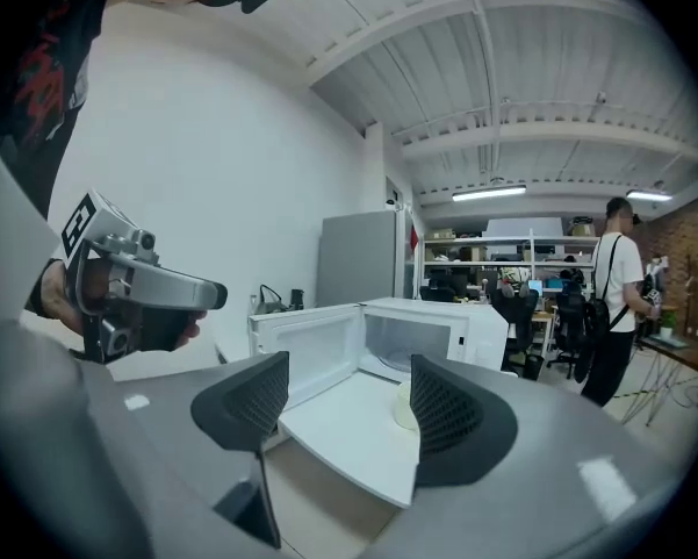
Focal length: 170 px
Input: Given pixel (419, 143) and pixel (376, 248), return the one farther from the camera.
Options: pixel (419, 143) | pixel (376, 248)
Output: pixel (419, 143)
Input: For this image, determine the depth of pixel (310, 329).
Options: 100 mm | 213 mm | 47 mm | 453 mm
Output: 453 mm
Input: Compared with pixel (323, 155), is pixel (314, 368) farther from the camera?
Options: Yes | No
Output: No
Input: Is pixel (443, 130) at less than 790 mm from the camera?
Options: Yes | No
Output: No
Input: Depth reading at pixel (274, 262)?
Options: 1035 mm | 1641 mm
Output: 1035 mm
